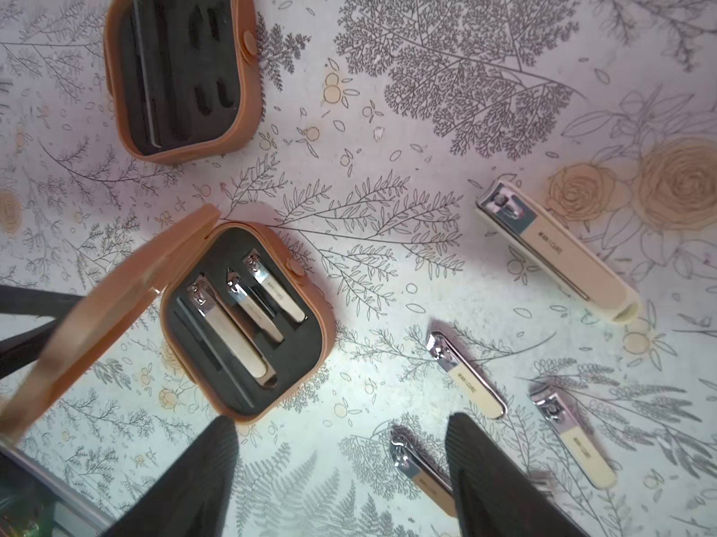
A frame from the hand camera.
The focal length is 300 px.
* **jaw tip to the small clipper @ (522, 220) distance:** 12.4 cm
* **side shift to align with the brown case @ (235, 137):** 6.7 cm left
* **L/R of the cream-handled clipper @ (549, 401) w.r.t. gripper:** right
* **Cam view up-or-down from the tool axis for the brown case @ (235, 137):** up
* **end effector to the brown case @ (235, 137) axial:** 14.0 cm
